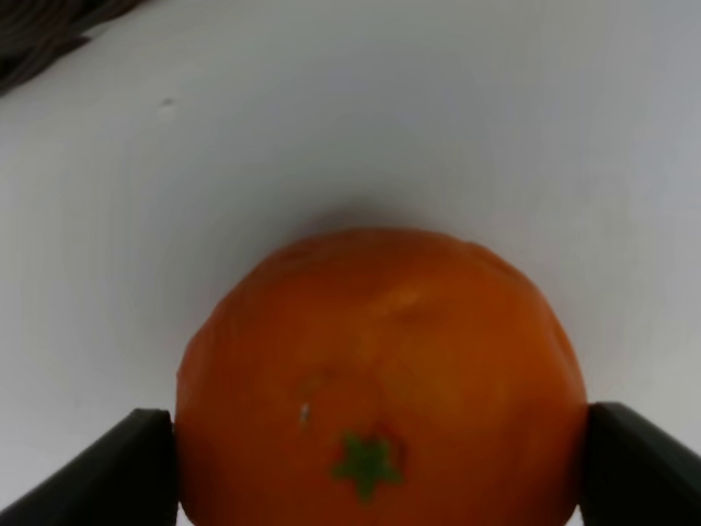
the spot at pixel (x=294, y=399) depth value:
103 mm
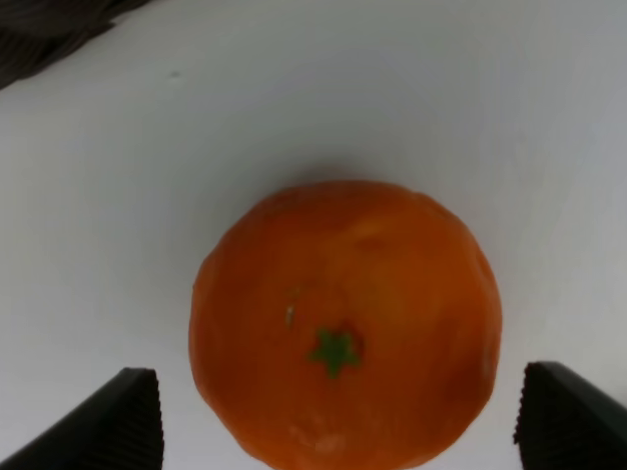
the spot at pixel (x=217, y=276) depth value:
147 mm
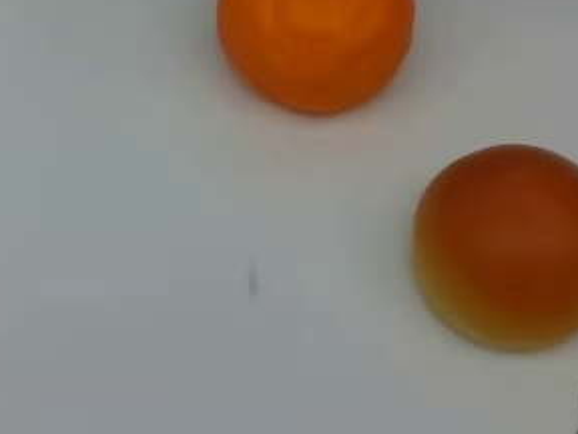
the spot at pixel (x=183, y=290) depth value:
393 mm
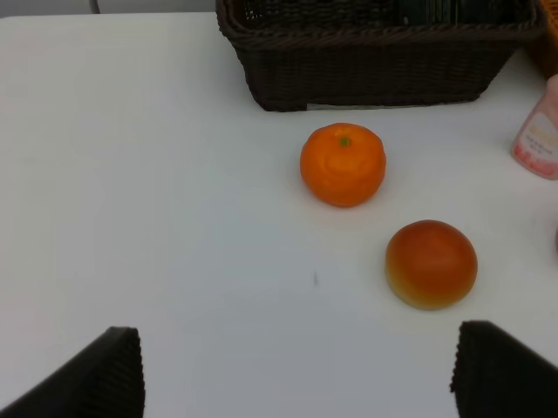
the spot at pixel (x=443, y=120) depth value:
500 mm
